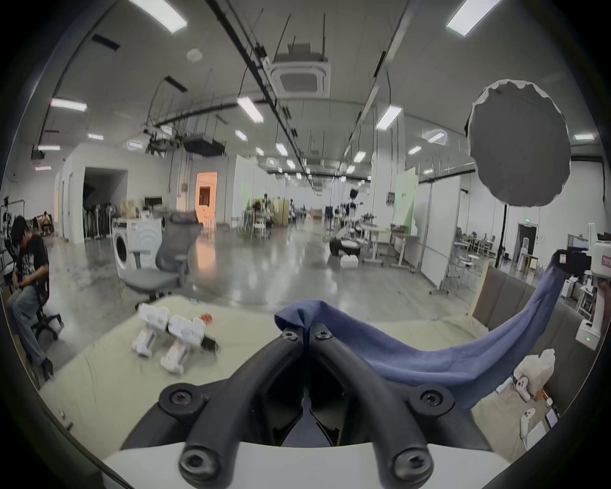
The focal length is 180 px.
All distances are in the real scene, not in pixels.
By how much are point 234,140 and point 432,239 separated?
7.595m

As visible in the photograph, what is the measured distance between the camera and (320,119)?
5970 millimetres

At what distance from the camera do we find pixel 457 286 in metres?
2.486

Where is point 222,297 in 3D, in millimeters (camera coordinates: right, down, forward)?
(-962, 604, 1878)

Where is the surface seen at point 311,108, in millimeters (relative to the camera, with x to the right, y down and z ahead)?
(186, -5055, 5470)

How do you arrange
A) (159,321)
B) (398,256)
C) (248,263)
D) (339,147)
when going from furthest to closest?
1. (339,147)
2. (398,256)
3. (248,263)
4. (159,321)

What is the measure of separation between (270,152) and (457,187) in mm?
6977

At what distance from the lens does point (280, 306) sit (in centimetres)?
185.2

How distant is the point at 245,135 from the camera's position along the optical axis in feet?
20.820

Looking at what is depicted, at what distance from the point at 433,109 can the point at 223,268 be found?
745.2cm

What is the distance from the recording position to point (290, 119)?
629.0 centimetres

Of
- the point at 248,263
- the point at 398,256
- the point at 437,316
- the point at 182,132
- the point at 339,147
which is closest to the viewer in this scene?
the point at 437,316

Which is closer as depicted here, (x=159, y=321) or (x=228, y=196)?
(x=159, y=321)

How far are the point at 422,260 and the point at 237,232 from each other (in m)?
5.627

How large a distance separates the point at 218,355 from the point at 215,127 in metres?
7.649

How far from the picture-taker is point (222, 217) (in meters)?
6.449

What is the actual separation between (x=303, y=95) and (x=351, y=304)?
3611mm

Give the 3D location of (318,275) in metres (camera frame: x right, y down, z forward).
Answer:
(0.194, 0.489, 2.882)

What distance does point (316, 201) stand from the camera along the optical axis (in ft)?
23.518

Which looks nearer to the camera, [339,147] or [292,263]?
[292,263]

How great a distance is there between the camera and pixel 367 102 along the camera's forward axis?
12.040ft

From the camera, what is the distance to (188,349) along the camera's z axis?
534 mm

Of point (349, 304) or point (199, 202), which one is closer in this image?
point (349, 304)
